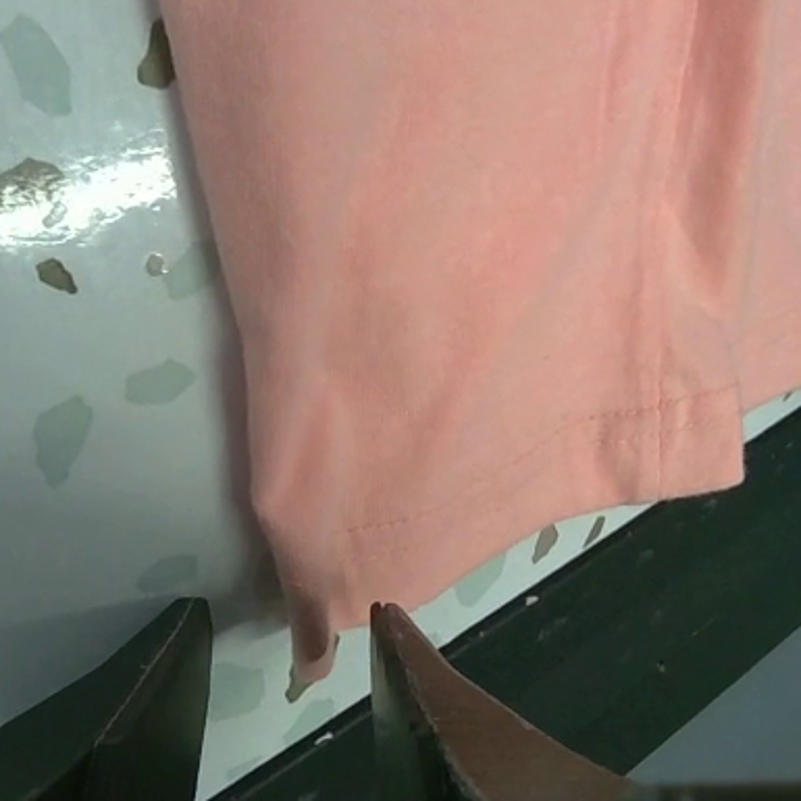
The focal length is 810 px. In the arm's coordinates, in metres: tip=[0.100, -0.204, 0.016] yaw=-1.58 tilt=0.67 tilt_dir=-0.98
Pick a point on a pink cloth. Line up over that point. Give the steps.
Pink cloth: at (541, 221)
Where the gripper would land: (255, 581)
Error right in the image ≈ 0.060 m
Error up in the image ≈ 0.064 m
Image right, in the arm's axes = (cos(yaw), sin(yaw)) = (cos(-1.58), sin(-1.58)) = (-0.009, -1.000)
Image up, in the arm's axes = (-sin(yaw), cos(yaw)) = (1.000, -0.009)
Move = error right × image right + error up × image up = 0.060 × (-0.009, -1.000) + 0.064 × (1.000, -0.009) = (0.063, -0.061) m
Goal = tip + move = (0.100, -0.204) + (0.063, -0.061) = (0.163, -0.265) m
Distance to move = √(0.063² + (-0.061)²) = 0.088 m
Lined up to begin with (within 0.02 m)? 0.088 ≥ 0.02, so no
